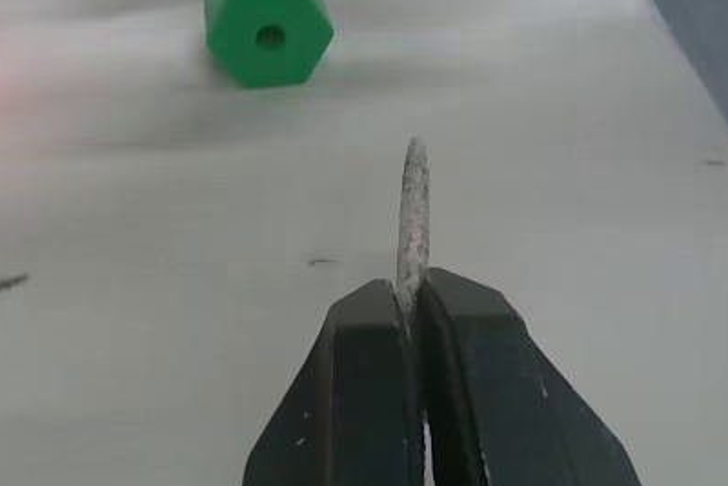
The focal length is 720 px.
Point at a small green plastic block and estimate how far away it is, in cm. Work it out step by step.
Position in the image: (268, 28)
Opposite edges: (207, 15), (325, 8)
Span in the image = √((325 - 207)² + (15 - 8)²) = 118 px
True span ≈ 3.0 cm
Depth = focal length · true span / span in the image = 720 · 3.0 / 118 = 18.3 cm
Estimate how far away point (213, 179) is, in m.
0.166
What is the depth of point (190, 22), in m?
0.213
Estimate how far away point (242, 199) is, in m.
0.161
